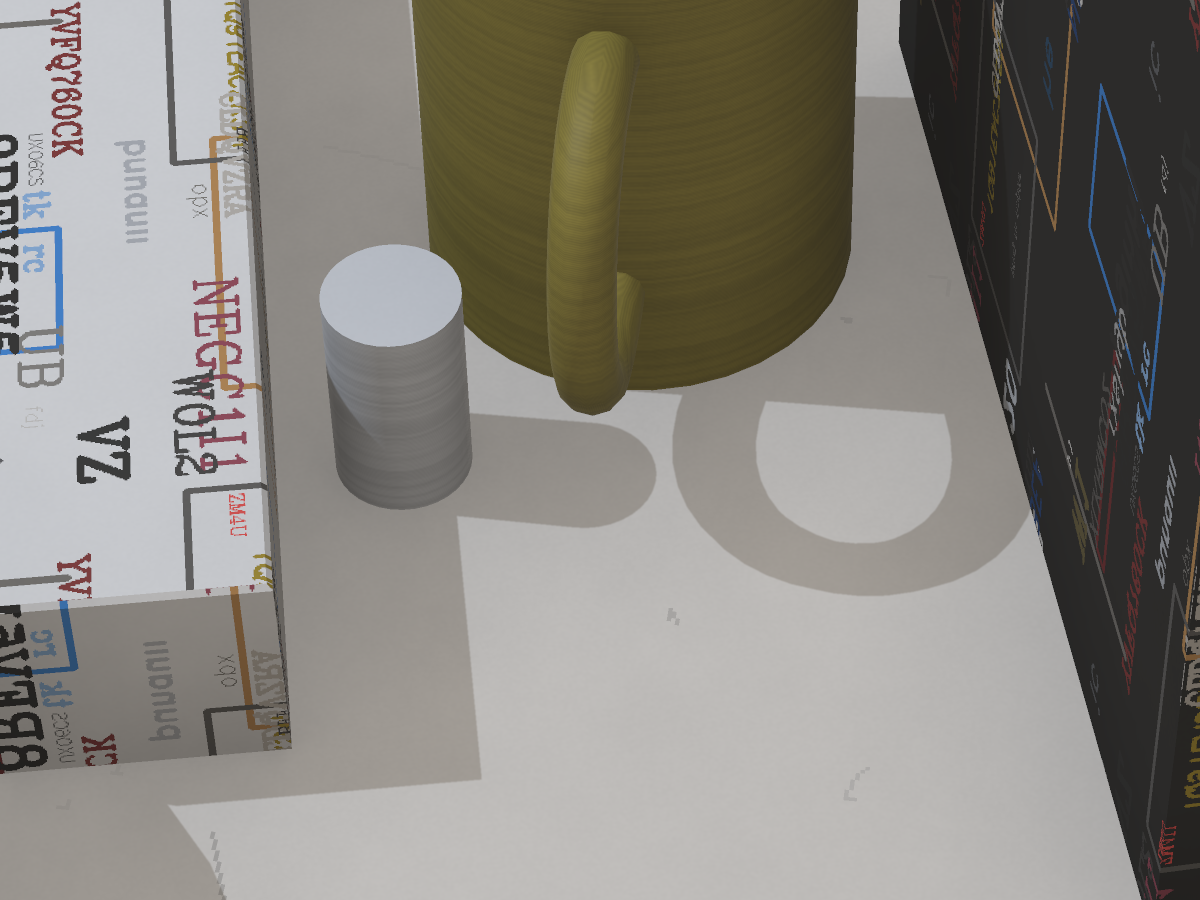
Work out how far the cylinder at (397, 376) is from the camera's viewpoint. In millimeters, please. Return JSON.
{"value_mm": 647}

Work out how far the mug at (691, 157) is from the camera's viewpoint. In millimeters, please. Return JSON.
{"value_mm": 648}

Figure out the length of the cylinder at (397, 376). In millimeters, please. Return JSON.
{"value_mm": 41}

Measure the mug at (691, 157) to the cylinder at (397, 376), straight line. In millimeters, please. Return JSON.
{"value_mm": 54}

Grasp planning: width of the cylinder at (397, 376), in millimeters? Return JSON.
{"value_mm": 21}

